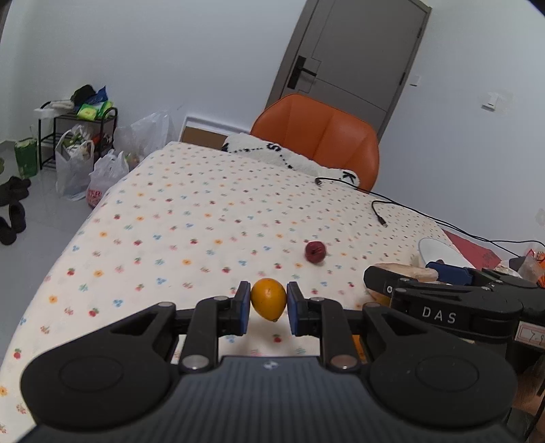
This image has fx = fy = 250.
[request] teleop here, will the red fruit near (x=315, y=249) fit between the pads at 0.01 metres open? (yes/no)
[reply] No
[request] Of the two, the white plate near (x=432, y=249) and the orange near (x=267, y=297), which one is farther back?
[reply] Farther: the white plate
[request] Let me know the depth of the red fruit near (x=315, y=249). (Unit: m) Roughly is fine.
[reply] Somewhere near 0.27 metres.
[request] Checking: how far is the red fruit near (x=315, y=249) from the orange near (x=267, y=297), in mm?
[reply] It's about 142 millimetres.
